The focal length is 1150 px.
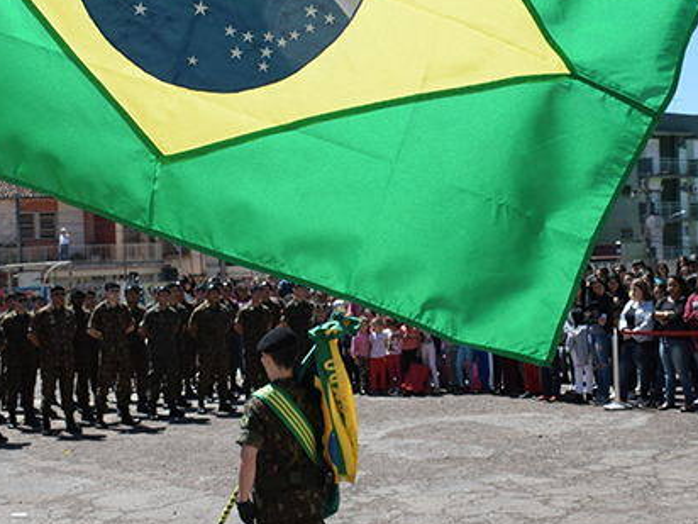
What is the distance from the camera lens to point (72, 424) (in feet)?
49.8

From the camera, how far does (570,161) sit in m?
3.50

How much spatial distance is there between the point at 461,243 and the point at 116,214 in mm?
1025

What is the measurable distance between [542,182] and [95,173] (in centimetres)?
133

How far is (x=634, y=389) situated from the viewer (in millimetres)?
16315

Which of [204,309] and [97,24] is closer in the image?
[97,24]

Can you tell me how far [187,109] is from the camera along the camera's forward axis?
336cm

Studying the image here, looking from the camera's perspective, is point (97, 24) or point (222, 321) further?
point (222, 321)

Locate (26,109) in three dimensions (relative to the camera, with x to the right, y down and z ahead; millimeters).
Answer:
(-923, -436, 3285)

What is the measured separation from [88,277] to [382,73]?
50.2 metres

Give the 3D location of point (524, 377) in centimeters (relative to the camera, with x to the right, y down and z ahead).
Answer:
(271, 178, 1791)

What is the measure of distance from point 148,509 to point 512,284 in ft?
23.6

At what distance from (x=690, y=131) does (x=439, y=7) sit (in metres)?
72.9

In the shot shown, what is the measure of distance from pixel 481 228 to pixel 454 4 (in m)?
0.68

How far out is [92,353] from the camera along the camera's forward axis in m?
16.4

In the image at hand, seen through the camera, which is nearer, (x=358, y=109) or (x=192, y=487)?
(x=358, y=109)

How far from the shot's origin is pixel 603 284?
16.8 metres

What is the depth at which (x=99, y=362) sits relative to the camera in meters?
16.3

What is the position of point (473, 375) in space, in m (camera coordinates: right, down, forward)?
(2.02, 1.85, 18.84)

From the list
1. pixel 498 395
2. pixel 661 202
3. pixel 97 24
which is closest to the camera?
pixel 97 24

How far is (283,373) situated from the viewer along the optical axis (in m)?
5.81

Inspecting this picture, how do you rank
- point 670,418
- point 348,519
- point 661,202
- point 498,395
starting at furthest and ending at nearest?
point 661,202, point 498,395, point 670,418, point 348,519

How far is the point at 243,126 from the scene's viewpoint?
11.2ft
